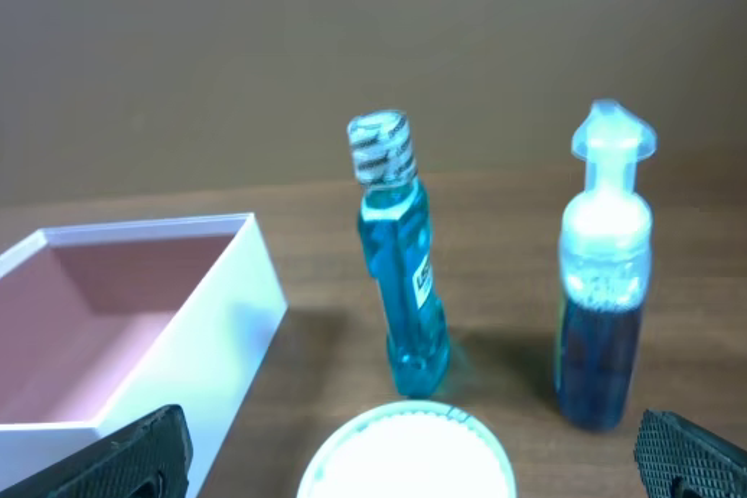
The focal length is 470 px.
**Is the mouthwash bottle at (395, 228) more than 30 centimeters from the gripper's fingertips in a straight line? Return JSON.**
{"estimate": false}

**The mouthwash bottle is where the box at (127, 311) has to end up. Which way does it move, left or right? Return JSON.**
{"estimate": "right"}

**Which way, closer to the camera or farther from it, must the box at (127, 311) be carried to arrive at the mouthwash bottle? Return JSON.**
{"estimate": "closer"}

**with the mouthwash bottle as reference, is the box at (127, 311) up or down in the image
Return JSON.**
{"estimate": "down"}

